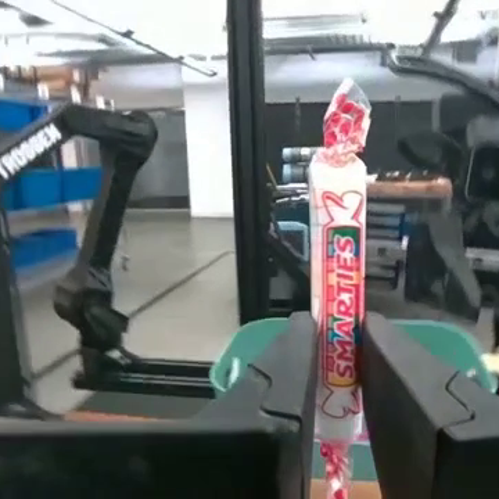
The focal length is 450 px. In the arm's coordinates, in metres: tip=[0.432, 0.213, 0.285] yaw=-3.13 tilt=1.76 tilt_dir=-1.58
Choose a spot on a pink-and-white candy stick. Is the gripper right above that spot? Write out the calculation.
Pink-and-white candy stick: pixel (343, 237)
Going straight down, the gripper lands at: (344, 327)
Offset right in the picture ≈ 0.000 m
Offset up in the picture ≈ -0.007 m (as if seen from straight overhead; perspective puts the point's pixel above the landing spot)
Picture right, in the arm's axes = (cos(yaw), sin(yaw)) = (cos(-3.13), sin(-3.13)) = (-1.000, -0.012)
Picture up, in the arm's axes = (-sin(yaw), cos(yaw)) = (0.012, -1.000)
Move = offset right × picture right + offset up × picture up = 0.000 × (-1.000, -0.012) + (-0.007) × (0.012, -1.000) = (0.000, 0.007) m
Goal = tip + move = (0.432, 0.213) + (0.000, 0.007) = (0.432, 0.220) m
Length of the move = √(0.000² + 0.007²) = 0.007 m
Lined up (within 0.02 m)? 0.007 < 0.02, so yes
